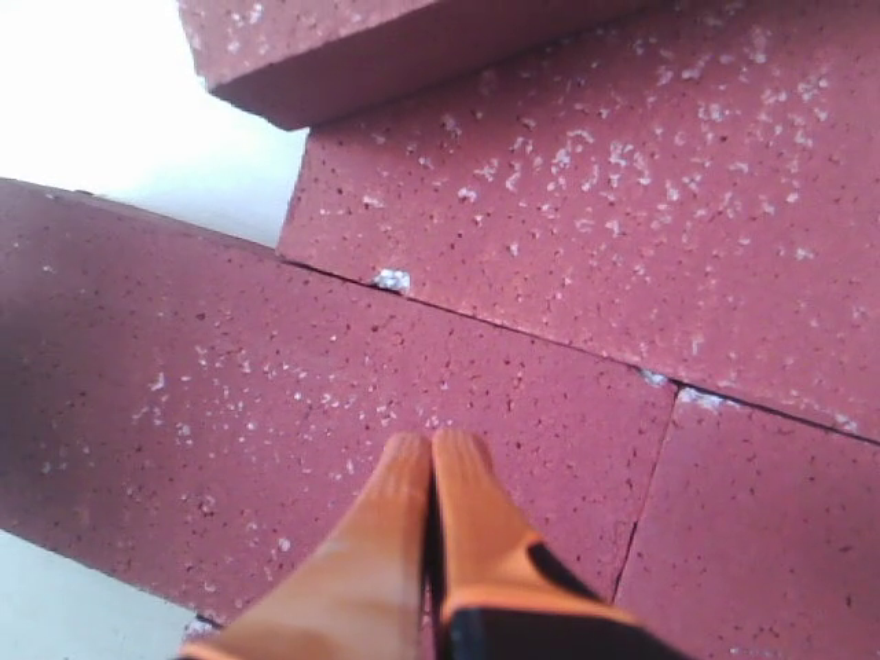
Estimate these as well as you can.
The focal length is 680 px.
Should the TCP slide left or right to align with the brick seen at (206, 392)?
Left

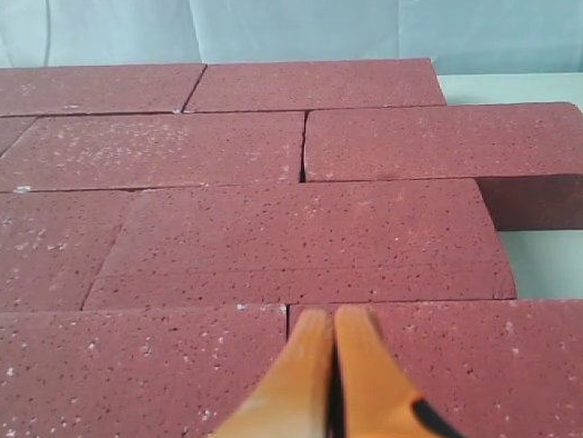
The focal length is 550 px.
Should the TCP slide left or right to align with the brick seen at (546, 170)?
Right

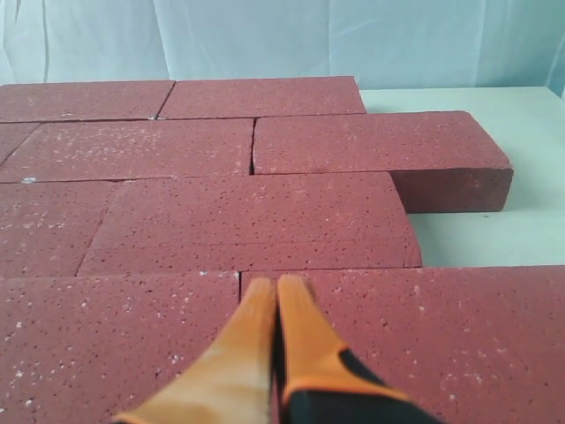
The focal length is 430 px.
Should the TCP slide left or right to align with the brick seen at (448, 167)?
Right

